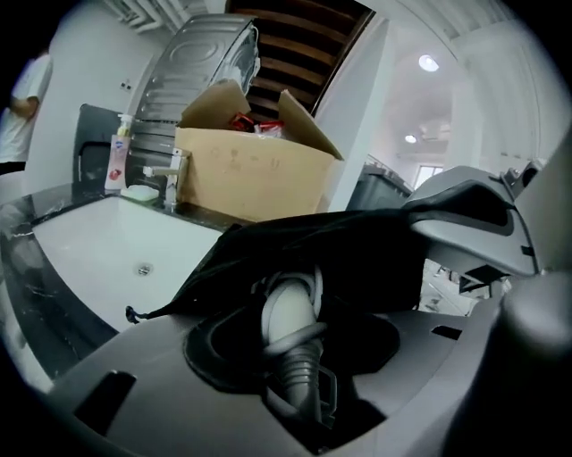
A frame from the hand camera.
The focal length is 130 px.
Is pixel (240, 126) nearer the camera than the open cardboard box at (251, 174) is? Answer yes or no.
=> No
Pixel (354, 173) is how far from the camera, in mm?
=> 629
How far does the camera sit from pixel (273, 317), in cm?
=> 8.6
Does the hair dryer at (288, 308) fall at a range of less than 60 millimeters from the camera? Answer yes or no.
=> No
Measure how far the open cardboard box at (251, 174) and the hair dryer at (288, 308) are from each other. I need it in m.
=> 0.373
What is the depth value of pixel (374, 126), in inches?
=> 21.3
